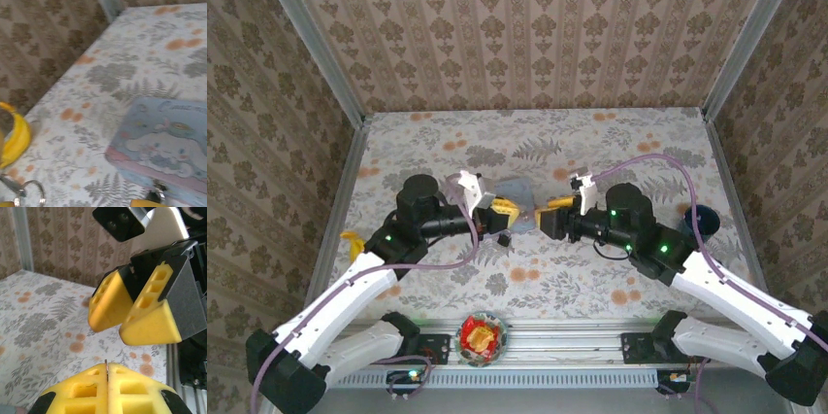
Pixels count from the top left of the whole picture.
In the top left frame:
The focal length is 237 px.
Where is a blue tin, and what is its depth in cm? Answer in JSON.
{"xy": [189, 149], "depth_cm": 30.1}
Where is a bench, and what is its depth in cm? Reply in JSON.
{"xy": [62, 159], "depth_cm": 51.6}
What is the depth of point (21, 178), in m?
0.55
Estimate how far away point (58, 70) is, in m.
0.81
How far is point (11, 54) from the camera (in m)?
0.70
